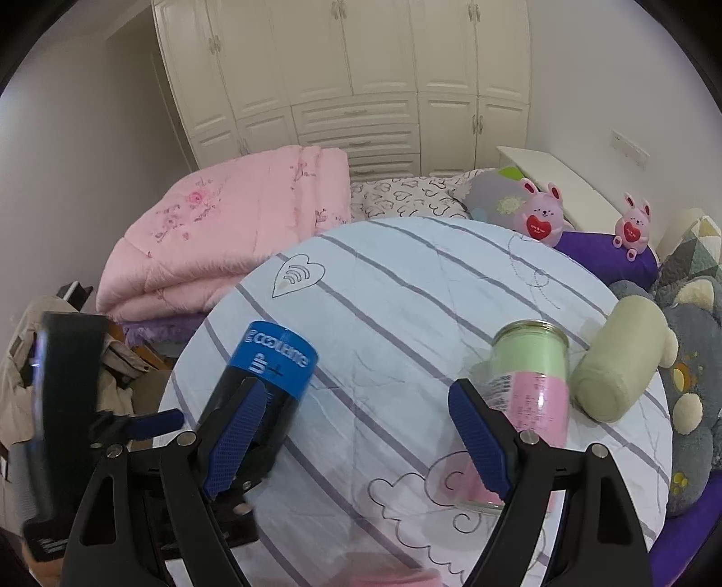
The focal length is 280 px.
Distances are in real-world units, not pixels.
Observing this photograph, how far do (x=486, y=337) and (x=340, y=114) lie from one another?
5.717 ft

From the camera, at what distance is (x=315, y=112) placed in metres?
1.425

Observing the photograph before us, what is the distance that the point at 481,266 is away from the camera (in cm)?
29.6

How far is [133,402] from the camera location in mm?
550

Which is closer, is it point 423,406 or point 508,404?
point 508,404

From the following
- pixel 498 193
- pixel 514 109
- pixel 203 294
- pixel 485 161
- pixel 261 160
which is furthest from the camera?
pixel 485 161

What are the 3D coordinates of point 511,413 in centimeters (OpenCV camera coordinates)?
(9.2, 6.2, 13.9)

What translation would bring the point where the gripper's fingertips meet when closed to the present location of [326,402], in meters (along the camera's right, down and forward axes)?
(-0.026, 0.041, 0.091)

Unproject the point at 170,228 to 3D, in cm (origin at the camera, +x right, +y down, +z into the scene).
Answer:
(-64.0, -27.8, 77.5)

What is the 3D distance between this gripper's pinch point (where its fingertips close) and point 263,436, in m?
0.081

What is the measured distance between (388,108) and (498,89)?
75.8 centimetres

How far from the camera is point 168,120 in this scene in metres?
2.100

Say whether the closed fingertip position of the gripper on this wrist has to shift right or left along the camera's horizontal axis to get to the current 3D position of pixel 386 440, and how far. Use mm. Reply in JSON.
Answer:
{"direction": "right", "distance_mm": 22}

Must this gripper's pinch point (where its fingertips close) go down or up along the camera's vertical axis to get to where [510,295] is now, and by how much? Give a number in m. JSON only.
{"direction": "up", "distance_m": 0.050}

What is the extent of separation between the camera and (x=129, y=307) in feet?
2.445

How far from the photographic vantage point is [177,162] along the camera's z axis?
8.032 ft

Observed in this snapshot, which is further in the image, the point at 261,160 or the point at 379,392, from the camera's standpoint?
the point at 261,160

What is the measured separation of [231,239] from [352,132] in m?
1.282

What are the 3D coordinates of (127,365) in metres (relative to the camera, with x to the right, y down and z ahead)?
(-0.631, 0.154, 0.564)

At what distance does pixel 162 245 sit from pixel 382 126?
1.464 metres

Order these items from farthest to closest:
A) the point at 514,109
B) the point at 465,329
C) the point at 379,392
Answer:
1. the point at 514,109
2. the point at 465,329
3. the point at 379,392

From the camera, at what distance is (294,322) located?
0.908 ft

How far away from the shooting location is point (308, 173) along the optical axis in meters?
1.033

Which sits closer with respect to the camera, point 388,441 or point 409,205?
point 388,441

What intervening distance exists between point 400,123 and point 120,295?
5.760 feet

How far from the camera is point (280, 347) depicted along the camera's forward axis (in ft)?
0.625

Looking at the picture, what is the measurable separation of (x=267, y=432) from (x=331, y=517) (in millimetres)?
80
